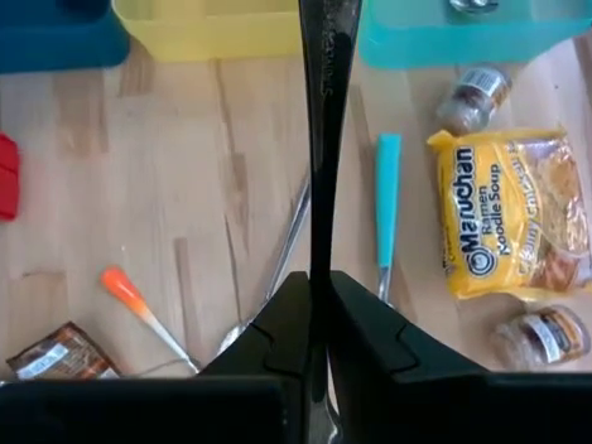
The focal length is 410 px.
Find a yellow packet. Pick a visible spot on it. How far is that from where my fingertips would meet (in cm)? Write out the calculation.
Where the fingertips would meet: at (325, 293), depth ≈ 10.9 cm
Yellow packet: at (510, 193), depth ≈ 30.9 cm
Forward = object depth - fingertip depth = 30.9 - 10.9 = 20.0 cm
Right of the fingertips ≈ 15.9 cm
Down from the fingertips ≈ -4.1 cm
Total distance = √(forward² + right² + down²) = √(20.0² + 15.9² + (-4.1)²) = 25.9 cm
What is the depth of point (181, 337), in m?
0.321
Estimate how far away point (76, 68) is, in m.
0.350
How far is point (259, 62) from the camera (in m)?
0.360
